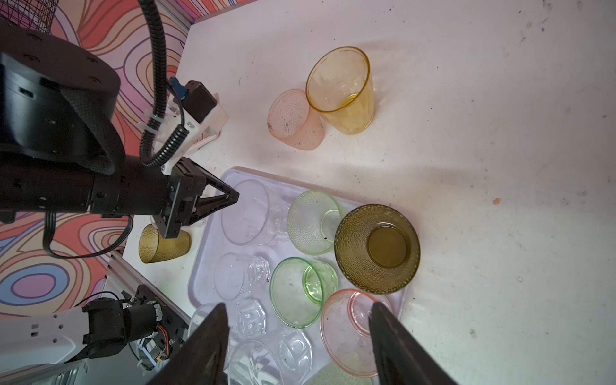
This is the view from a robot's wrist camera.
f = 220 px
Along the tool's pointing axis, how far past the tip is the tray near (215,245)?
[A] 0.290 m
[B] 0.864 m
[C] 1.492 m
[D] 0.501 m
A
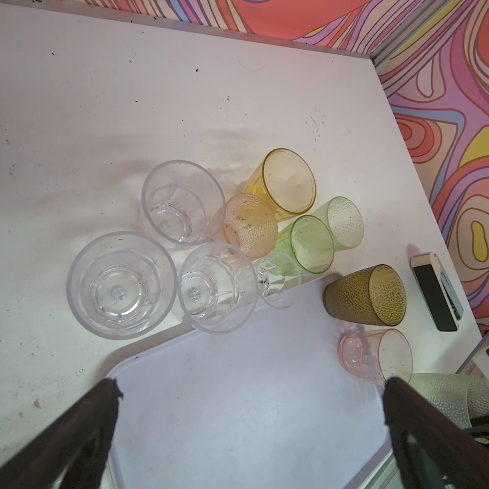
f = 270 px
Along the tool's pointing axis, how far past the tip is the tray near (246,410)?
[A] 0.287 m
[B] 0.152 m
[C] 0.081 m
B
